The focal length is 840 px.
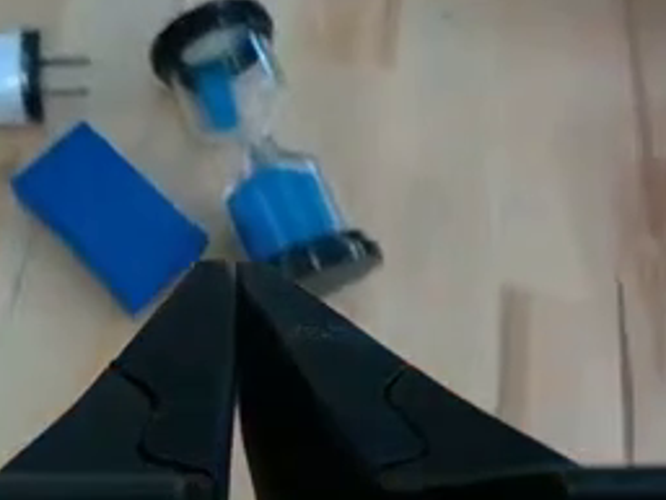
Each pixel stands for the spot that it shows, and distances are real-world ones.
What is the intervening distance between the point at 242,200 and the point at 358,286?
0.056m

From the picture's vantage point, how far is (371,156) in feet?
1.067

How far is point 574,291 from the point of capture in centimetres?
32.7

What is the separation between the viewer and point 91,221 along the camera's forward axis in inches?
10.72

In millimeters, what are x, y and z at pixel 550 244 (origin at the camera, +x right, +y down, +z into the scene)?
(77, -3, 331)

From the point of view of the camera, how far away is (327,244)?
264 mm

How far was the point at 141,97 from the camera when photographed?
12.17 inches

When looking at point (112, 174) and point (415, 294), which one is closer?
point (112, 174)

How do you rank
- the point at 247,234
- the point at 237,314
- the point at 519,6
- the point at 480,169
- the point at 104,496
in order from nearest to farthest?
the point at 104,496
the point at 237,314
the point at 247,234
the point at 480,169
the point at 519,6

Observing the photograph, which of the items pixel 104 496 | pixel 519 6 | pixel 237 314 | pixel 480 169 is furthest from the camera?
pixel 519 6

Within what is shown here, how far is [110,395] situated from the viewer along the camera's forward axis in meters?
0.069

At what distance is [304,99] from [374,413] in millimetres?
267

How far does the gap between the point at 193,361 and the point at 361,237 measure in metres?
0.195

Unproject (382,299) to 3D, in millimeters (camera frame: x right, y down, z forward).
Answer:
(16, 17, 307)

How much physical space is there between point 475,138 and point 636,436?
0.117 meters

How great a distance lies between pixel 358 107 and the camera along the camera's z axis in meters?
0.331

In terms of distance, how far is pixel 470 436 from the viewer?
6.7 centimetres

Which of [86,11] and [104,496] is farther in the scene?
[86,11]

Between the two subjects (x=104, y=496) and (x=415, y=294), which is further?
(x=415, y=294)

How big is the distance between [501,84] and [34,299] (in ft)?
0.657

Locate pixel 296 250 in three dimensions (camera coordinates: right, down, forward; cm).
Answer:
(-1.2, 0.0, 26.2)

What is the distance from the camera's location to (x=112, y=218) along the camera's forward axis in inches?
10.80

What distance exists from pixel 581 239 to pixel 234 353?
0.273 m
